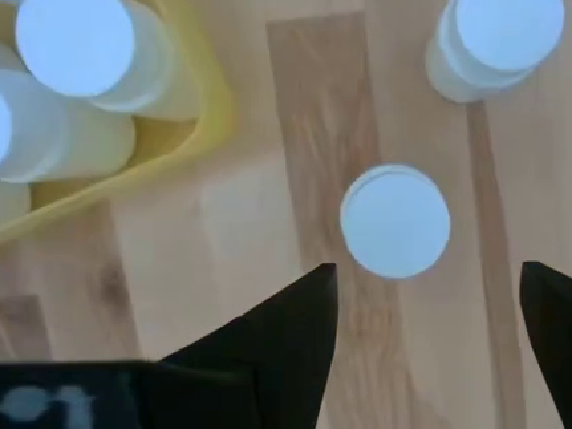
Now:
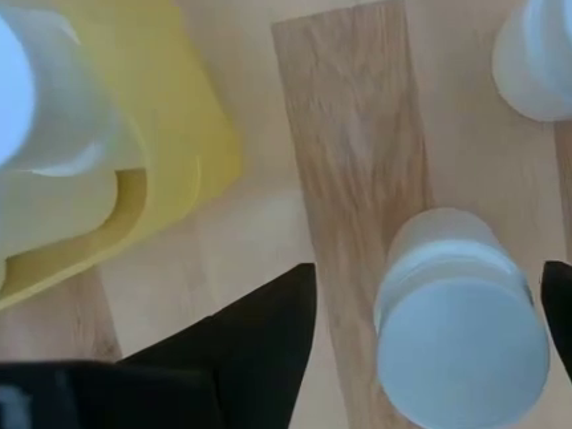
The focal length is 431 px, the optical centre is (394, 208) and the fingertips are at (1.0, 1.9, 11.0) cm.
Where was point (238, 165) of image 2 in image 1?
[233, 126]
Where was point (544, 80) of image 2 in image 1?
[454, 67]
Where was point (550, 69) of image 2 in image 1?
[456, 60]
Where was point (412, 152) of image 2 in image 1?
[367, 123]
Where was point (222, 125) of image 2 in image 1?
[229, 93]
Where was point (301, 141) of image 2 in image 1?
[285, 111]
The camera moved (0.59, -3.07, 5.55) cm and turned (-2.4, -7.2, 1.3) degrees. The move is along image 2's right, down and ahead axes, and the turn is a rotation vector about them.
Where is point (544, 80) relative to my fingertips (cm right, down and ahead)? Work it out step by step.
Match in image 1: (454, 67)
Lens distortion: small
Corrected for the turn = (454, 67) rotated by (2.4, 7.2, -1.3) degrees = (508, 41)
Parallax in y = 41 - 80 = -39 px
Pixels from centre = 41 - 208 = -167 px
Depth = (focal length × move down - pixels from centre × move ahead) / parallax = (431 × (-3.07) - (-167) × 5.55) / (-39) = (-1323.17 - (-926.85)) / (-39) = -396.32 / (-39) = 10.2 cm
Right of the camera = (x - centre x) × depth / focal length = (544 - 394) × 10.2 / 431 = 3.5 cm
Down from the camera = (y - centre y) × depth / focal length = (80 - 208) × 10.2 / 431 = -3.0 cm
Offset = (right, down, depth) - fingertips = (3.5, -3.0, 10.2) - (1.0, 1.9, 11.0) = (2.5, -4.9, -0.8) cm
Between the fingers? no
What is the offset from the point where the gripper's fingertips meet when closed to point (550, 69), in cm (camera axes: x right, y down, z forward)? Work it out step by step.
Match in image 1: (456, 60)
Lens distortion: small
Corrected for the turn = (456, 60) rotated by (2.4, 7.2, -1.3) degrees = (510, 33)
Parallax in x = 510 - 550 = -40 px
Pixels from centre = 510 - 394 = 116 px
Depth = (focal length × move right - pixels from centre × move ahead) / parallax = (431 × 0.59 - 116 × 5.55) / (-40) = (254.29 - 643.8) / (-40) = -389.51 / (-40) = 9.7 cm
Right of the camera = (x - centre x) × depth / focal length = (550 - 394) × 9.7 / 431 = 3.5 cm
Down from the camera = (y - centre y) × depth / focal length = (69 - 208) × 9.7 / 431 = -3.1 cm
Offset = (right, down, depth) - fingertips = (3.5, -3.1, 9.7) - (1.0, 1.9, 11.0) = (2.5, -5.0, -1.3) cm
Between the fingers? no
